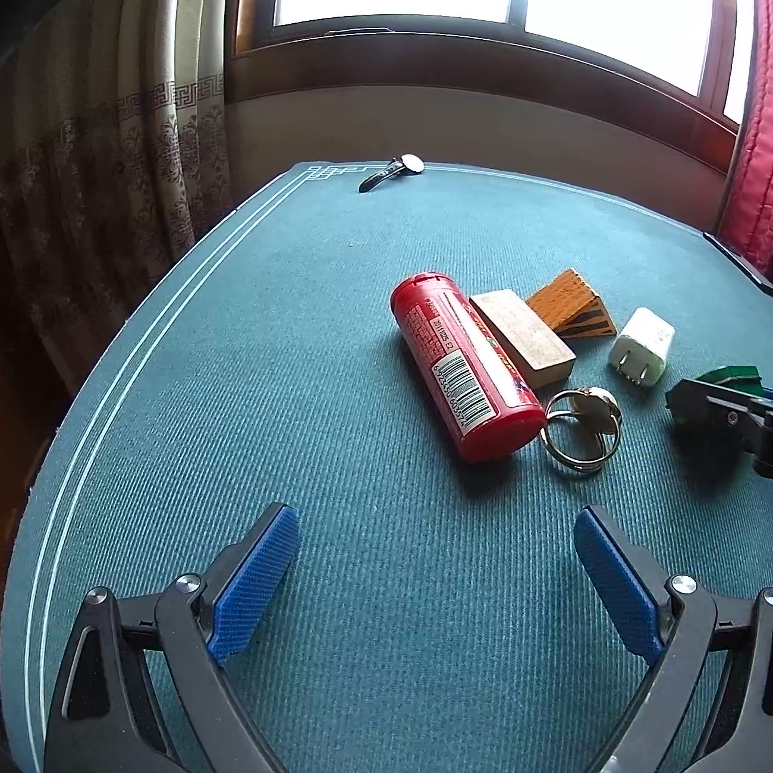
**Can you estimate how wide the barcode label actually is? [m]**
0.013 metres

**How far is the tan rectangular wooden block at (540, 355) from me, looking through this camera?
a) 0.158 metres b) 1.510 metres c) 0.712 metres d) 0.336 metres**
a

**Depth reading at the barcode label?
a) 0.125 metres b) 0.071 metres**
a

